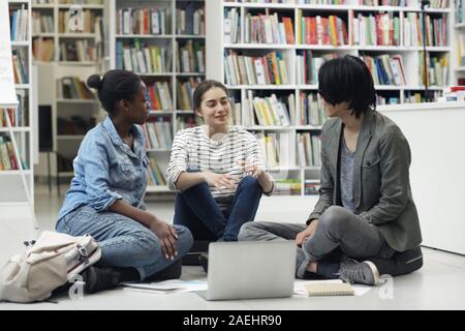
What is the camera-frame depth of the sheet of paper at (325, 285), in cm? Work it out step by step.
Opposite edges: (293, 288), (371, 287)
True size across the view ≈ 29.8 cm
Size in pixels = √((371 − 293)² + (288 − 287)²) = 78 px
Focal length ≈ 1190 px
Distance = focal length × true size ÷ size in pixels = 1190 × 29.8 ÷ 78 = 454.6 cm
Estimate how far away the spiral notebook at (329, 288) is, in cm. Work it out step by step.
Opposite edges: (305, 288), (353, 287)
True size across the view ≈ 17.8 cm
Size in pixels = √((353 − 305)² + (288 − 287)²) = 48 px
Distance = focal length × true size ÷ size in pixels = 1190 × 17.8 ÷ 48 = 441.3 cm
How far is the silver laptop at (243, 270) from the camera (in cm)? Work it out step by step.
Opposite edges: (207, 271), (295, 268)
True size across the view ≈ 30.9 cm
Size in pixels = √((295 − 207)² + (271 − 268)²) = 88 px
Distance = focal length × true size ÷ size in pixels = 1190 × 30.9 ÷ 88 = 417.9 cm
